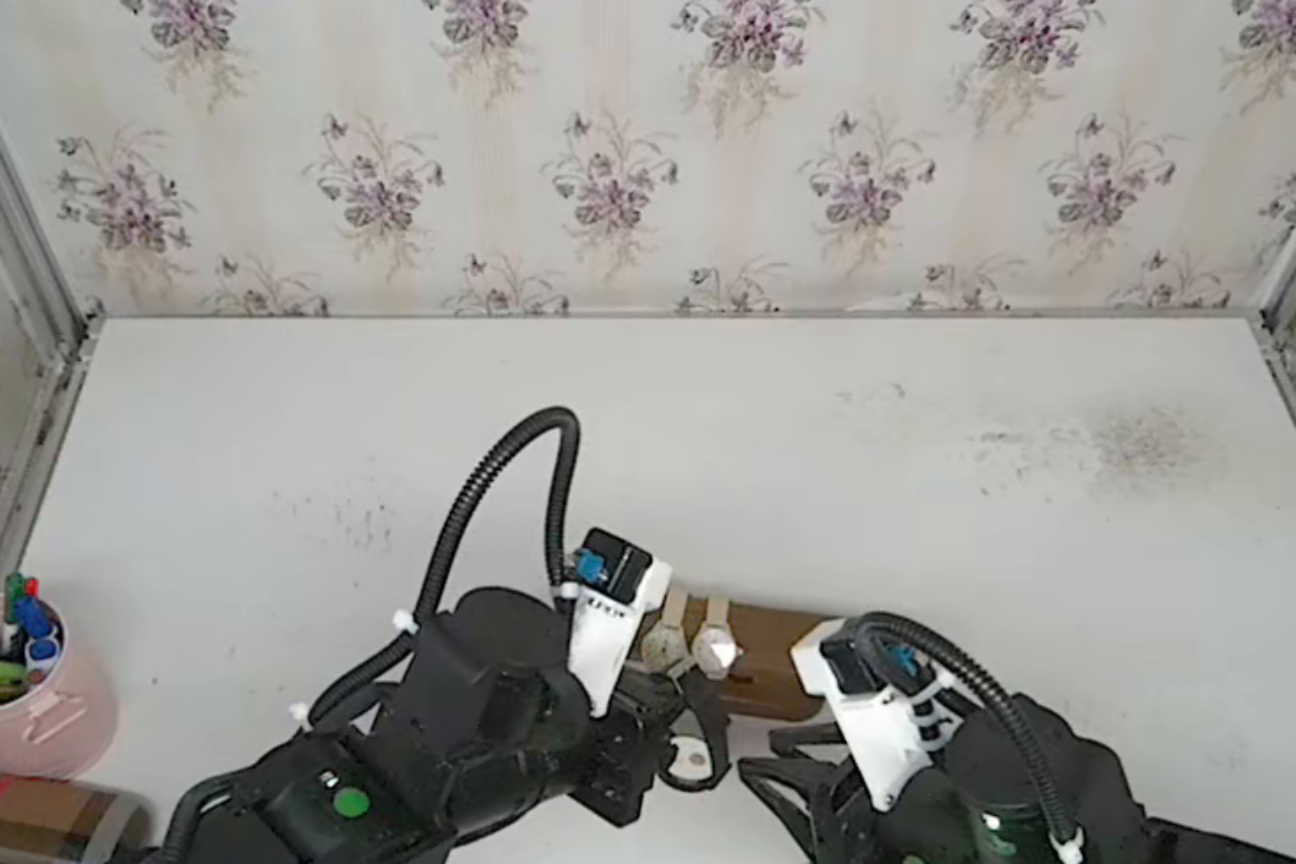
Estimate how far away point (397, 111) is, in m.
1.089
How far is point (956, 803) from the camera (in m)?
0.629
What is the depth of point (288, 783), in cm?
56.3
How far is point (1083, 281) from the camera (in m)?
1.237
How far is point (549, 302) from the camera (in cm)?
124.6
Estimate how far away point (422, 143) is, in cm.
112.1
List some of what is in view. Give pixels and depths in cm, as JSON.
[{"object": "brown plaid case", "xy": [7, 824], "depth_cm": 87.1}, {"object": "pink pen cup", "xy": [34, 702], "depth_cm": 84.7}]
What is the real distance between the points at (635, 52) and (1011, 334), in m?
0.459
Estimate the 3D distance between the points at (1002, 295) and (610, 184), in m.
0.401
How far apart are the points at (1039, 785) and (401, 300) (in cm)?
84.4
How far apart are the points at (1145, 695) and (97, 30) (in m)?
0.964
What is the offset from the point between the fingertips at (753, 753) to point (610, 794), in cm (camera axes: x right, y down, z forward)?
-7.9, 0.8, -5.4
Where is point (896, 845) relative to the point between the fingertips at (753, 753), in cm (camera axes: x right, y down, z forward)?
6.2, 2.3, -9.4
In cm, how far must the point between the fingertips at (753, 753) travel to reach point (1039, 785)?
21.9
